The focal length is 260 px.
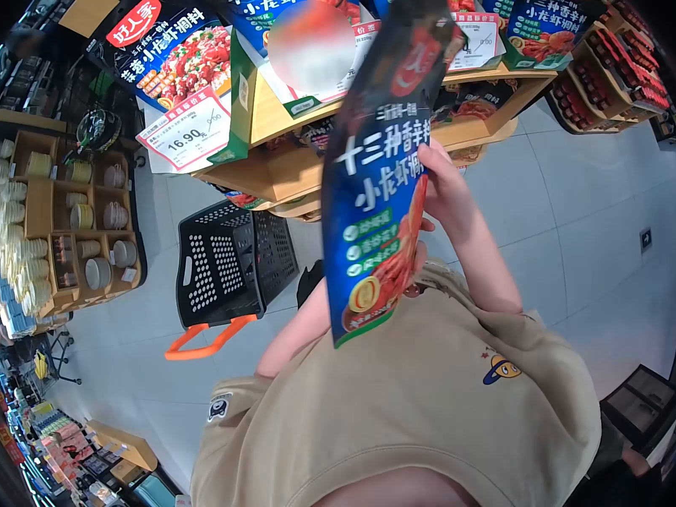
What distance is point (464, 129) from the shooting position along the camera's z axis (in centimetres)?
65.0

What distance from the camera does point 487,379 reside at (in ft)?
0.56

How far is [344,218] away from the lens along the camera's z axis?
146 mm

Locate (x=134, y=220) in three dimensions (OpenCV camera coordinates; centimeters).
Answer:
(-174.3, -30.3, 170.8)

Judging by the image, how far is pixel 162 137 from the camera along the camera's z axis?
28.7 centimetres

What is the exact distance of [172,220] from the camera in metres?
1.66

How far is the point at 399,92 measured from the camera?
0.14 meters

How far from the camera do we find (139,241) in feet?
5.51

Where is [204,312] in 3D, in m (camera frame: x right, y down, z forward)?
(-0.591, 0.256, 1.021)

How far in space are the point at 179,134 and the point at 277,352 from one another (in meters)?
0.35

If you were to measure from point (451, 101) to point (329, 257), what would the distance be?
53.5cm

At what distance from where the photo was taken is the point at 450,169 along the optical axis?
0.21m

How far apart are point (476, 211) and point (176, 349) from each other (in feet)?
2.83

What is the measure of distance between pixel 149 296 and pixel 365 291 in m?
2.12

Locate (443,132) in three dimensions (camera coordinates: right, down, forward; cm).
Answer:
(30.6, -35.0, 64.8)

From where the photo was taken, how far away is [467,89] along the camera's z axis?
1.577 feet
